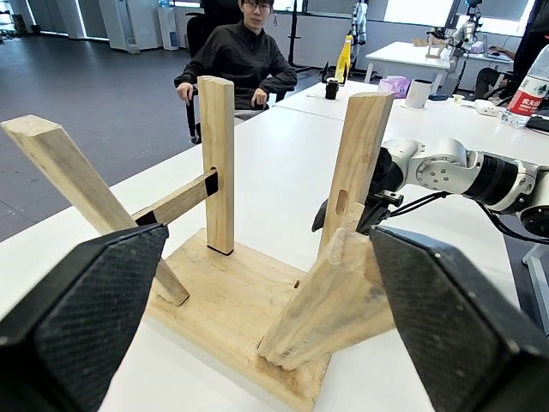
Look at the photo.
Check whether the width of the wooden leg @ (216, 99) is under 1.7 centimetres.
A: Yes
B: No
B
